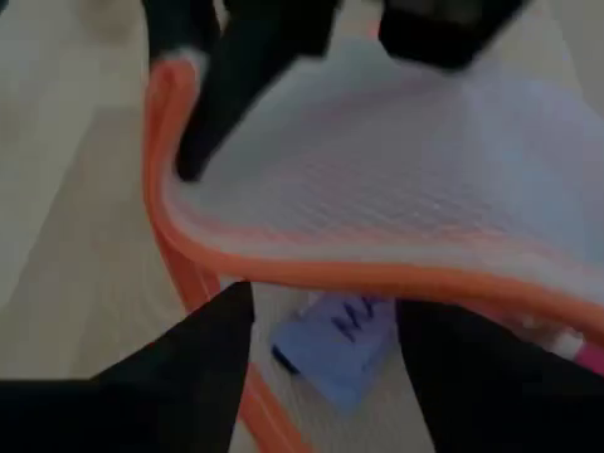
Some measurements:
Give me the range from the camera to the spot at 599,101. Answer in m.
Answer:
0.25 meters
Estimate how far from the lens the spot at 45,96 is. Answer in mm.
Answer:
267 millimeters
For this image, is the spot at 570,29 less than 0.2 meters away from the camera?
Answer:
No
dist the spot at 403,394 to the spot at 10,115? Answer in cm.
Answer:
29 centimeters
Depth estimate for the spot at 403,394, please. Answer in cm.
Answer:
17 centimeters
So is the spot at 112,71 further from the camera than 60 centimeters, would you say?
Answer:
No
